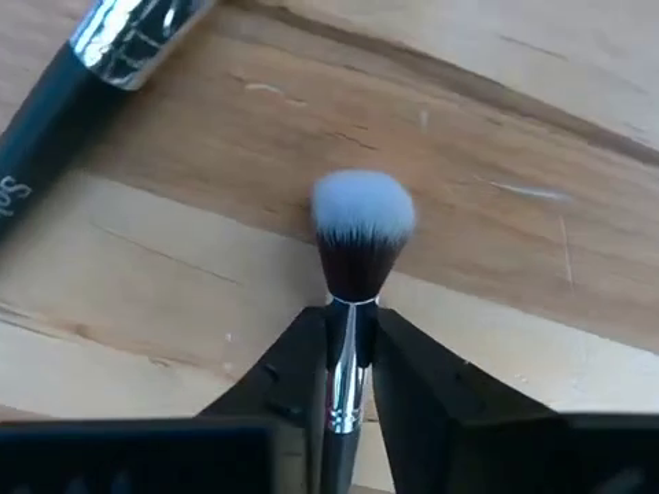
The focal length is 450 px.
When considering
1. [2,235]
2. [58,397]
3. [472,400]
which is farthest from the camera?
[58,397]

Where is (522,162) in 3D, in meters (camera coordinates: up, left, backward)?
(0.016, -0.036, -0.084)

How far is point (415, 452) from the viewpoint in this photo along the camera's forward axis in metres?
0.07

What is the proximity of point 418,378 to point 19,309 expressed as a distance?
0.09 metres

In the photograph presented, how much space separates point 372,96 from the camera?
7.9cm

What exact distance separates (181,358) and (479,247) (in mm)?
73

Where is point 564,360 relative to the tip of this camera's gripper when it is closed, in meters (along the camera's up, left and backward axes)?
(-0.009, -0.052, -0.001)

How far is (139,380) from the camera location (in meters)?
0.11

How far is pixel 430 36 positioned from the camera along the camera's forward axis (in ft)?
0.24

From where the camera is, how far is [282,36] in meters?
0.07

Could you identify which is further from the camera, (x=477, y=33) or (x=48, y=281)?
(x=48, y=281)

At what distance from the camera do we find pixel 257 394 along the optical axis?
0.06 metres

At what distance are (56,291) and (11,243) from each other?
1.4 centimetres

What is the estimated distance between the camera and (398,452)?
0.267ft

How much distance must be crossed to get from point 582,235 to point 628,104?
0.03 metres

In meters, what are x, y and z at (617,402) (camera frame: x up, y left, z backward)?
(-0.042, -0.077, -0.122)

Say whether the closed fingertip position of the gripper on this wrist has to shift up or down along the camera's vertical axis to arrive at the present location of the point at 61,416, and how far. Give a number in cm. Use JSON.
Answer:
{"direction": "down", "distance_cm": 2.6}

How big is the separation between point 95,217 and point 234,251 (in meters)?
0.03

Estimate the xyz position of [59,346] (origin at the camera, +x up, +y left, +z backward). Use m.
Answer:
(-0.024, 0.064, -0.102)

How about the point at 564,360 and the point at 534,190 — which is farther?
the point at 564,360

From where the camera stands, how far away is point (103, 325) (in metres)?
0.10

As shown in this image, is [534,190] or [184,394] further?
[184,394]

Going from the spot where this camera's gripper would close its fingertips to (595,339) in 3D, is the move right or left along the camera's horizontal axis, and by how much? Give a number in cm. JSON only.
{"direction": "right", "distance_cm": 5.8}

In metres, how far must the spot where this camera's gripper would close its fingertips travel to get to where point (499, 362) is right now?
0.04

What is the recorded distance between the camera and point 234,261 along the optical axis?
0.09 meters

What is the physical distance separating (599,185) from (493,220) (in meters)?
0.02

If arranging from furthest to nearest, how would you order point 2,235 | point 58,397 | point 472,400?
point 58,397
point 2,235
point 472,400
